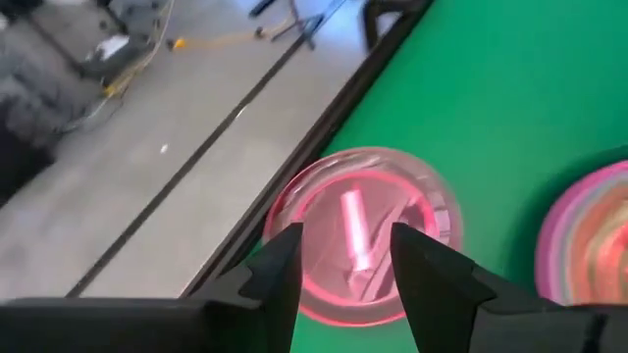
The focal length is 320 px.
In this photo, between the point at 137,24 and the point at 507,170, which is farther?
the point at 137,24

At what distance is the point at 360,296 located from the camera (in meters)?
0.238

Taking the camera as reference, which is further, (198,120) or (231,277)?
(198,120)

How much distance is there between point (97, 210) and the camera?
170.4 centimetres

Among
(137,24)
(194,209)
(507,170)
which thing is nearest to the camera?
(507,170)

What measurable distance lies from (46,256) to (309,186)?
6.376ft

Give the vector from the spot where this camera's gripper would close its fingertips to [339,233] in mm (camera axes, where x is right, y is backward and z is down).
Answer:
(9, -164, 27)

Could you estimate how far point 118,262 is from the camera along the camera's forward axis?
142.5cm

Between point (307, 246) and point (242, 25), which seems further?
point (242, 25)

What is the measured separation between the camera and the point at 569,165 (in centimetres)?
25.5

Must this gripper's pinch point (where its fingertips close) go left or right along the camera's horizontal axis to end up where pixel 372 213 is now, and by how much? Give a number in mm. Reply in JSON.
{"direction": "right", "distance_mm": 38}

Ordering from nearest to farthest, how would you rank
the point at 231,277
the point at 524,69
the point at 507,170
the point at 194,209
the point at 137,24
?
the point at 231,277 → the point at 507,170 → the point at 524,69 → the point at 194,209 → the point at 137,24

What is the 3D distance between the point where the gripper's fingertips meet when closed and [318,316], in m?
0.148

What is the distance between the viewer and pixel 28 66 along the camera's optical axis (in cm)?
222.0

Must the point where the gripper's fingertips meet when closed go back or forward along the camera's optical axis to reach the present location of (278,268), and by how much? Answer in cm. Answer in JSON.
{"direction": "back", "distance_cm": 3.9}

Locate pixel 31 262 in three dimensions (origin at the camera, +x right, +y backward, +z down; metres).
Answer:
(-1.470, -1.621, 0.426)

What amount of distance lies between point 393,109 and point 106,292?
59.79 inches

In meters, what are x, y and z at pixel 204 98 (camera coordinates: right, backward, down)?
(-0.713, -2.010, -0.516)

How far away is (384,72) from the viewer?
0.382 m

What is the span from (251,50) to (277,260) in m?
2.333

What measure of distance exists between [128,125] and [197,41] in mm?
898

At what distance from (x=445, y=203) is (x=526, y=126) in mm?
109

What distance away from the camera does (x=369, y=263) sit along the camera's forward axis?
252 millimetres

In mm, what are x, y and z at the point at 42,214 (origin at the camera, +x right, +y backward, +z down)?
(-1594, -1826, 201)

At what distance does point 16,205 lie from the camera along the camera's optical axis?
1.949 m

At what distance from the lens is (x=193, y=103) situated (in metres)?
2.019

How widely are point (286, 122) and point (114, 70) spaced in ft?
6.325
